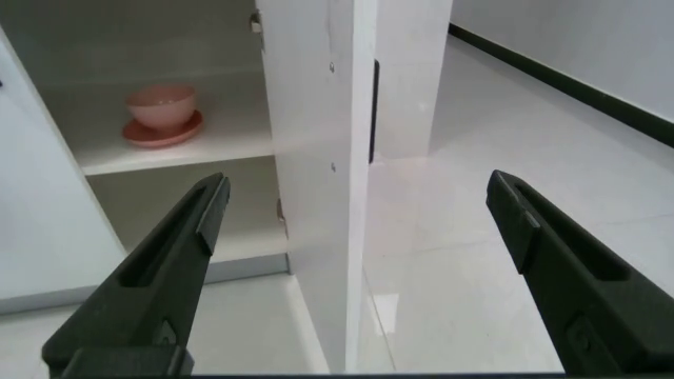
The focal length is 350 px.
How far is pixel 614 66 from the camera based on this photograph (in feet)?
5.21

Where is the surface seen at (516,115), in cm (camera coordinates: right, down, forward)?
(86.0, -36.6, 160.7)

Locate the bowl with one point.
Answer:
[163, 103]

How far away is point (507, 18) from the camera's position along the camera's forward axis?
6.991ft

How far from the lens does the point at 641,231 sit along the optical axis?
42.25 inches

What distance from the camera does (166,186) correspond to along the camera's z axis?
38.80 inches

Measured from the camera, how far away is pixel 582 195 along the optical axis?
1193 millimetres

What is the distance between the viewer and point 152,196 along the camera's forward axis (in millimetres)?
961

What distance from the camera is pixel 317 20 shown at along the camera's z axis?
29.2 centimetres

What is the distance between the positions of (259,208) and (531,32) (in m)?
1.98

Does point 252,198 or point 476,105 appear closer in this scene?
point 252,198

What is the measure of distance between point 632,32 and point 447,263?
4.786 ft

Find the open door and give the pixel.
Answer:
(348, 158)

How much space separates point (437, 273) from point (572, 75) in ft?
5.17

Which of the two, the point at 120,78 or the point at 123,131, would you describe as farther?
the point at 120,78

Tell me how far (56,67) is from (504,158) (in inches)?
58.81

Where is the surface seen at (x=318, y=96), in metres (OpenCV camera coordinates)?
(-0.016, -0.093, 0.331)

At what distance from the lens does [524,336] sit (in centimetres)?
79.6

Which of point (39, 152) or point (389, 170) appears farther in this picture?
point (389, 170)
